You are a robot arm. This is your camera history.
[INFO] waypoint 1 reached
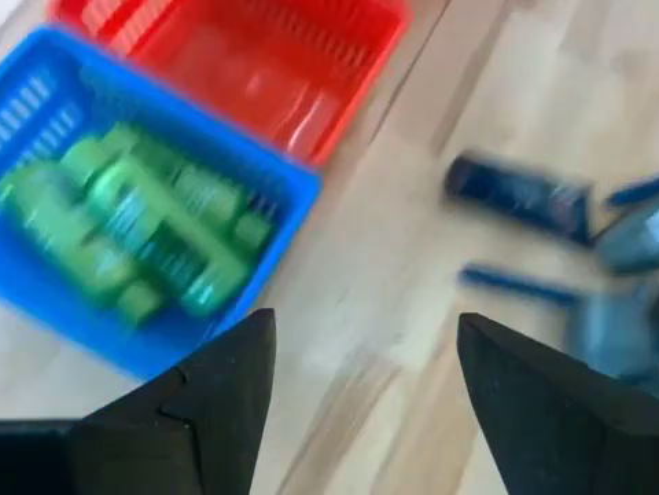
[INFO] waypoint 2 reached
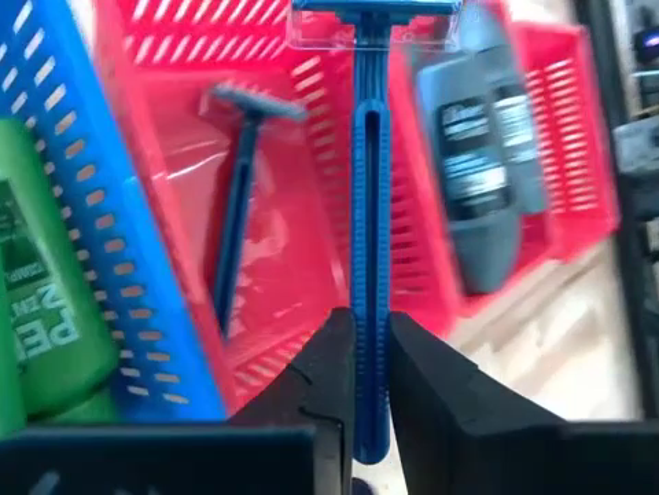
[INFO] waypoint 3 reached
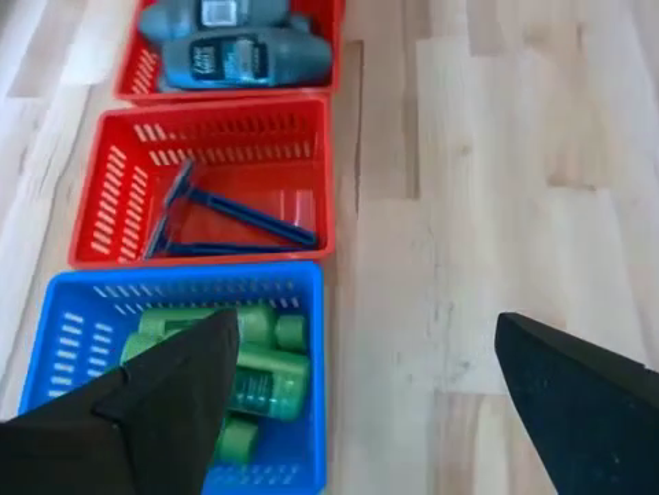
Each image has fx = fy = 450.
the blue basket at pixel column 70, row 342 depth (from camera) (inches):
9.8
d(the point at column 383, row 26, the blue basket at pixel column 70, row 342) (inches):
13.5
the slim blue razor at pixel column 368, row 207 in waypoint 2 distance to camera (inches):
3.9
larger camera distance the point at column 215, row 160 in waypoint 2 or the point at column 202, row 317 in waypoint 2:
point at column 215, row 160 in waypoint 2
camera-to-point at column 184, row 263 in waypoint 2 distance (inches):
4.9
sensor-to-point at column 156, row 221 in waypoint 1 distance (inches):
8.3
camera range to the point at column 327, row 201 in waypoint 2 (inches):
9.2
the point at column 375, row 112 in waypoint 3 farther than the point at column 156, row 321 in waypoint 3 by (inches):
3.7
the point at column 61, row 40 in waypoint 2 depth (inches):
4.3
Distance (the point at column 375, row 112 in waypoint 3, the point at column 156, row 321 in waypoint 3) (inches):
8.8
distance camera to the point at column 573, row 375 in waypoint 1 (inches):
2.8
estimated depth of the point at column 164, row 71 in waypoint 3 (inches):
11.8
